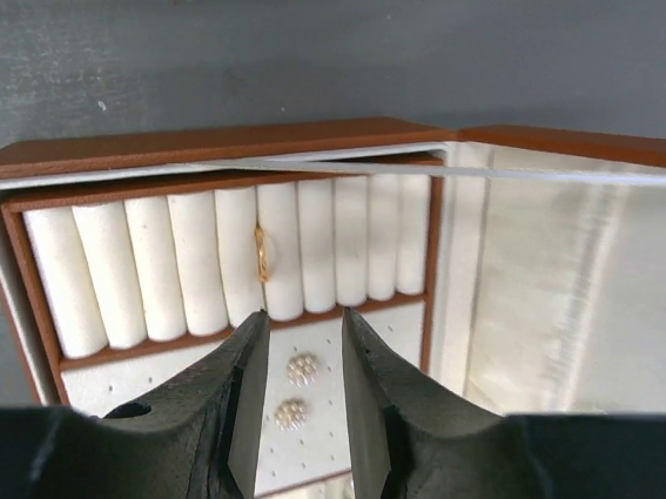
The range from the camera to the point at column 456, row 289 is 21 cm.
The range from the camera to the point at column 8, row 82 is 18 cm.
The range from the camera to the point at column 606, row 115 is 28 cm.
The range from the camera to the point at column 88, row 63 is 18 cm.
The range from the camera to the point at column 526, row 288 is 19 cm.
The range from the camera to the point at column 335, row 163 is 17 cm.
Measured from the camera, the point at column 79, row 194 is 14 cm away.
